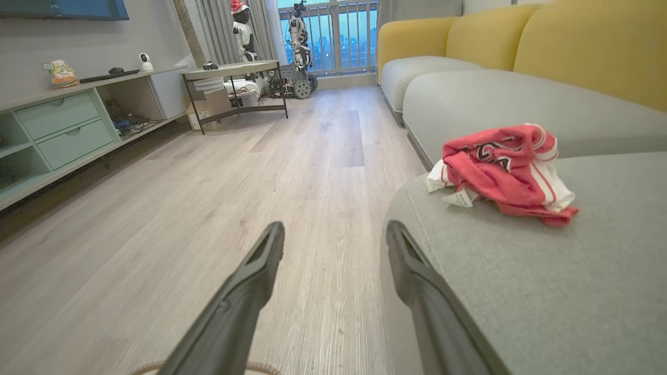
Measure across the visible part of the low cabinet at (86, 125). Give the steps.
Real span ≈ 36.5 cm
Edges: (67, 88), (102, 155)
Apparent span = √((102 − 67)² + (155 − 88)²) = 76 px
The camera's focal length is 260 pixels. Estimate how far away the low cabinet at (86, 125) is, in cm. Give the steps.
Depth = focal length × real span / apparent span = 260 × 36.5 / 76 = 124.9 cm
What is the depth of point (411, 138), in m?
1.60
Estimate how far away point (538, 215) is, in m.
0.30
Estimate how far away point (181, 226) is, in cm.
103.3
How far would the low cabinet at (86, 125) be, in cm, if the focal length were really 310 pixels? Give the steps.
Depth = focal length × real span / apparent span = 310 × 36.5 / 76 = 148.9 cm
